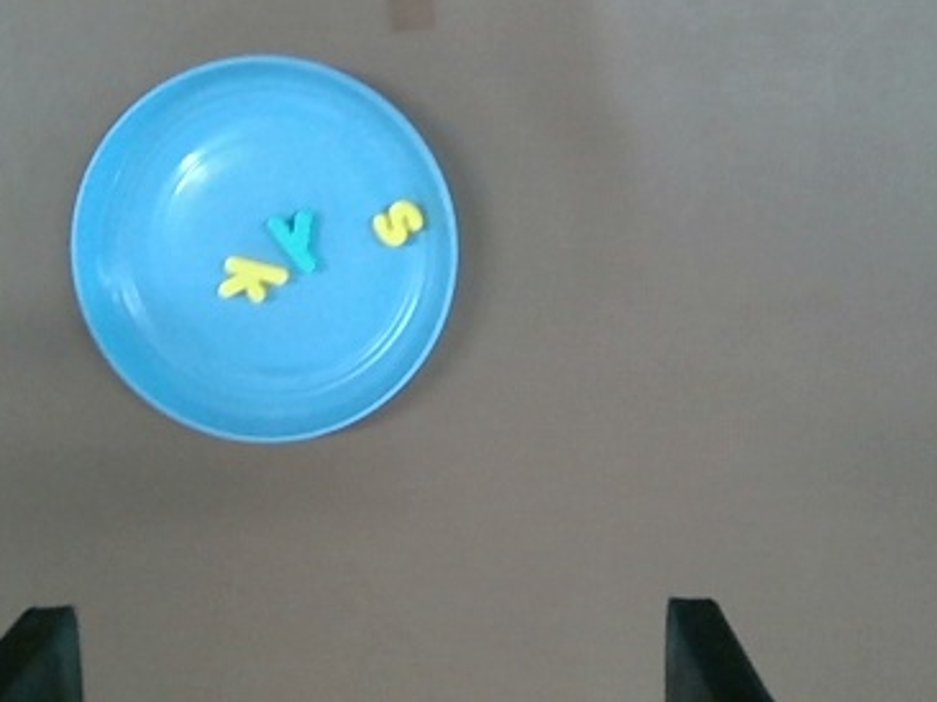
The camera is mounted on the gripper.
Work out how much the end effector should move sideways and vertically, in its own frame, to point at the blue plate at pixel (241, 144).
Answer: 9.5 cm left, 8.4 cm up
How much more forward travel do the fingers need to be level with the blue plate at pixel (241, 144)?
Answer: 36.5 cm
